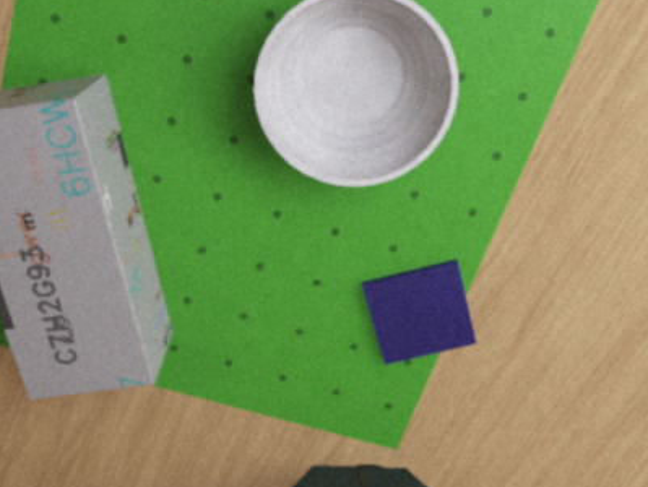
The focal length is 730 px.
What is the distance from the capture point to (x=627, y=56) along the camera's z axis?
40.5 cm

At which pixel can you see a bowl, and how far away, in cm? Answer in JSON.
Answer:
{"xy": [356, 85], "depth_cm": 40.6}

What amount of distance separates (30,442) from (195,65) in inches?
11.63

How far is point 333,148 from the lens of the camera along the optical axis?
0.41 metres

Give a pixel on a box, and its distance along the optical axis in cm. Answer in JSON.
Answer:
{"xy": [59, 234], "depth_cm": 38.4}

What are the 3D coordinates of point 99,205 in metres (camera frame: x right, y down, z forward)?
(-0.117, -0.020, 0.377)

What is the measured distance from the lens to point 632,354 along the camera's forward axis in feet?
1.60

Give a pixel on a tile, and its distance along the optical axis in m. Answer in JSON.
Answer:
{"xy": [419, 312], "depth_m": 0.468}

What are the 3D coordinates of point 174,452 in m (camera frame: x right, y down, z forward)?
(-0.105, 0.146, 0.520)

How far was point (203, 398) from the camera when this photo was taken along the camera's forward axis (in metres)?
0.50

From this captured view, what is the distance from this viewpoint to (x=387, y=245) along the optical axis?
1.486ft

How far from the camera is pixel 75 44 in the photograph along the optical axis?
39.8cm

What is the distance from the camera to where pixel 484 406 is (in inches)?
19.89

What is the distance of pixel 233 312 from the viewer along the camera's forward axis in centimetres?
47.2
